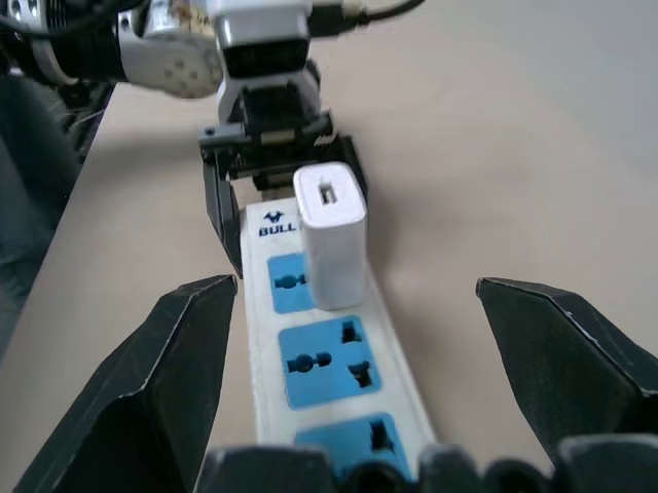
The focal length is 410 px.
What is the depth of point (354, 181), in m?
0.170
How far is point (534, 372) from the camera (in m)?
0.080
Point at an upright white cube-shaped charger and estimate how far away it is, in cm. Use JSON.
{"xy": [331, 234], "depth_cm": 15.5}
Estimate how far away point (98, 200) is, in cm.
30.7
